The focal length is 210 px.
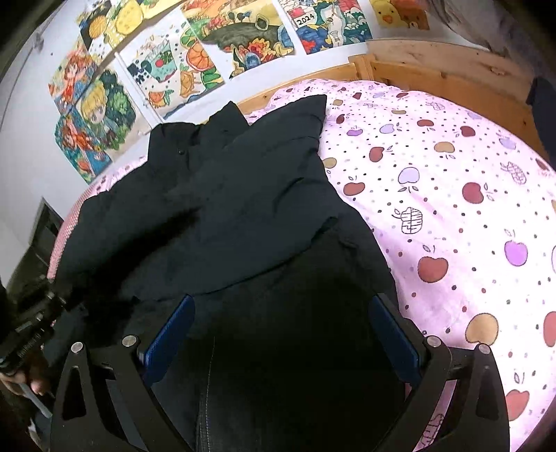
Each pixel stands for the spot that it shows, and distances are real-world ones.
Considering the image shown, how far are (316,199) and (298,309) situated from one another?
8.4 centimetres

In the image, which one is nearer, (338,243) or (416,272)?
(416,272)

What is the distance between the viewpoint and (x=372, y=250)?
0.12 meters

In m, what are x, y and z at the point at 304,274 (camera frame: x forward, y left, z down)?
(0.134, -0.016, 0.025)

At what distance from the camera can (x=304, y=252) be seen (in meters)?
0.14

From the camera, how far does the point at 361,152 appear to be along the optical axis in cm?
18.3

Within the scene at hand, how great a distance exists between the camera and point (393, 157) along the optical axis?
0.16 m

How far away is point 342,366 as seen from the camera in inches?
3.60

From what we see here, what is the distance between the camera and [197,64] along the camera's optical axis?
487 mm

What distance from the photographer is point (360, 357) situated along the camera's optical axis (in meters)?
0.09

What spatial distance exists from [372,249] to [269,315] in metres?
0.07

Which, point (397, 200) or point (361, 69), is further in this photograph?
point (361, 69)

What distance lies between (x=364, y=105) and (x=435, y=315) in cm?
26.4

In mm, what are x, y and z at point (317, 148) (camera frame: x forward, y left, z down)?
(197, -38, -85)

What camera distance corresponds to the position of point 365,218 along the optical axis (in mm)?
146

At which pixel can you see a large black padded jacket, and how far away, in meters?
(243,195), 0.190 meters

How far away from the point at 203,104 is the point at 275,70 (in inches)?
10.32

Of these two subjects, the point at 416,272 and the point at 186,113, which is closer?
the point at 416,272

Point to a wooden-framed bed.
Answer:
[434, 75]
